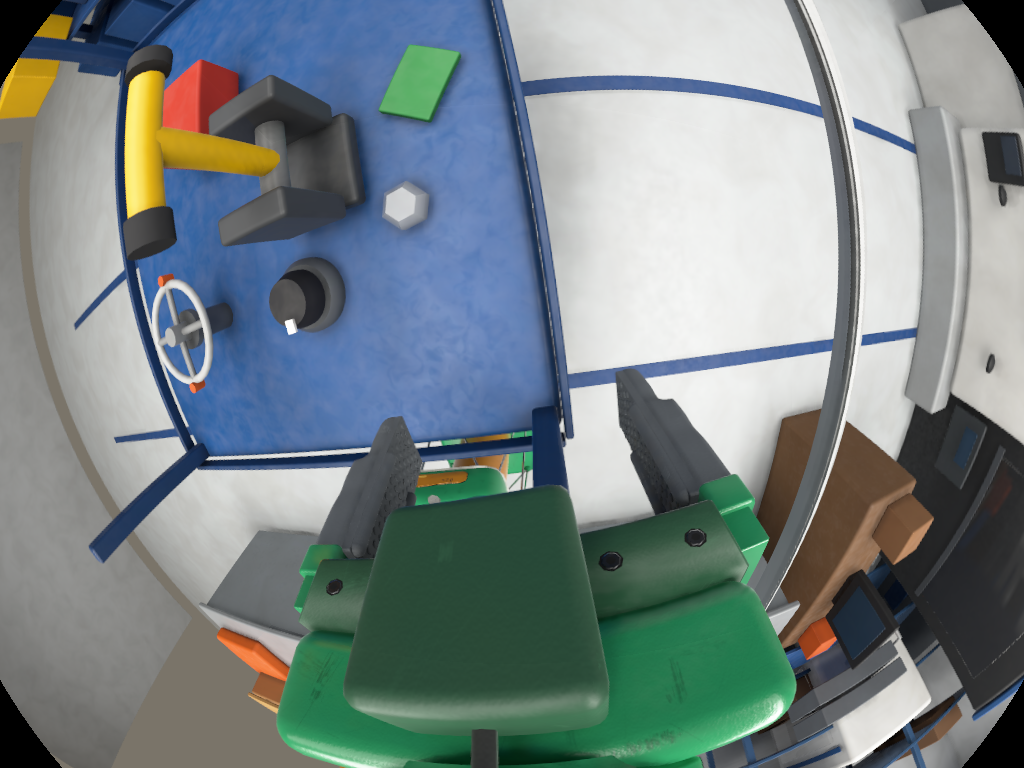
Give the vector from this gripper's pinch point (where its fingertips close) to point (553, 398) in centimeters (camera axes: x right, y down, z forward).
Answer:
(7.0, 0.8, 44.4)

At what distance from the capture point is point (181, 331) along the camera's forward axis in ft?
1.417

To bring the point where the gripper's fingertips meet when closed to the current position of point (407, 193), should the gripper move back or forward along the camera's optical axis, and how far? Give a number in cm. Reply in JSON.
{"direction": "forward", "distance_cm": 28.8}

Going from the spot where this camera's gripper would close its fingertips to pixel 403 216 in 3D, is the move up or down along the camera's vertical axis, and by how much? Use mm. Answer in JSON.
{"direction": "up", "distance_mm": 257}

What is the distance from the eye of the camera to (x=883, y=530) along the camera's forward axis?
0.832 metres

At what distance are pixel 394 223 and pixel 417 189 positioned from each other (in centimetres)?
6.1

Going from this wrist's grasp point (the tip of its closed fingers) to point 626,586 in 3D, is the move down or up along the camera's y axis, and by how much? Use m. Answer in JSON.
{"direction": "down", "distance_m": 0.020}

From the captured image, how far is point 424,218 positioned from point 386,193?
7.1 centimetres

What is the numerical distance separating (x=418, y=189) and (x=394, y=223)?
0.062 metres

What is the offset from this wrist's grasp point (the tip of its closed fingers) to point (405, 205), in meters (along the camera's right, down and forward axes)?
(-0.153, -0.272, 0.295)

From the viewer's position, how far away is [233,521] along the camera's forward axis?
211.5cm

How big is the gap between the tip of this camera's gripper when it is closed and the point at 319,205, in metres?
0.414

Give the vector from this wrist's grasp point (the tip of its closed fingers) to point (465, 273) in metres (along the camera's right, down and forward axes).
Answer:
(-0.071, -0.185, 0.367)

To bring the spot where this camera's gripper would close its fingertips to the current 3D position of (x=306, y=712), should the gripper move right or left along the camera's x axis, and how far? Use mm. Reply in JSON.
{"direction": "left", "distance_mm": 37}

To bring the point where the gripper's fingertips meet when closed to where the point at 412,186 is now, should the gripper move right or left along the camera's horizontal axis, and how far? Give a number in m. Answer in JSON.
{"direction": "left", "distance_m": 0.145}

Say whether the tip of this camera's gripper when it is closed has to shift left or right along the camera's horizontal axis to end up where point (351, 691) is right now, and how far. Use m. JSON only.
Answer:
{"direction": "left", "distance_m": 0.019}

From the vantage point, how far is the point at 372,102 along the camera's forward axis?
41.3 centimetres

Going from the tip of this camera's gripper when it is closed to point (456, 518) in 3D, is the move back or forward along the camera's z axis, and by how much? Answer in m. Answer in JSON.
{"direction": "back", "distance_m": 0.106}

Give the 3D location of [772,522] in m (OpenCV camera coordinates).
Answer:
(1.555, 0.827, 1.619)

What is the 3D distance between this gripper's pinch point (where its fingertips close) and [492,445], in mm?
470
